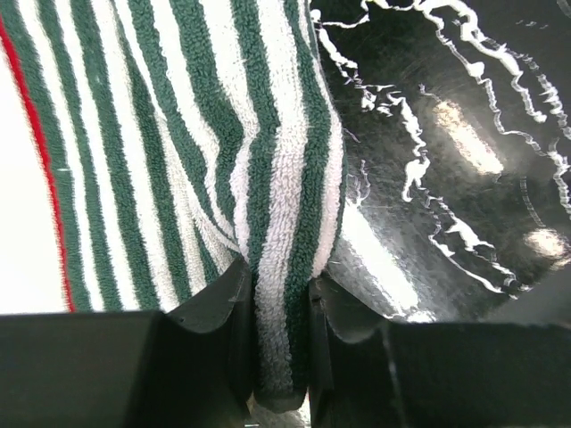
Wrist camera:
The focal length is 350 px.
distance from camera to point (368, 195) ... 17.0 cm
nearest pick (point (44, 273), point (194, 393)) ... point (194, 393)
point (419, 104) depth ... 16.8 cm
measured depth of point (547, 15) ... 16.5 cm
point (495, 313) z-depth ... 16.7 cm
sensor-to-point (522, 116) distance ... 16.6 cm
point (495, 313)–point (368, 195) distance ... 8.4 cm
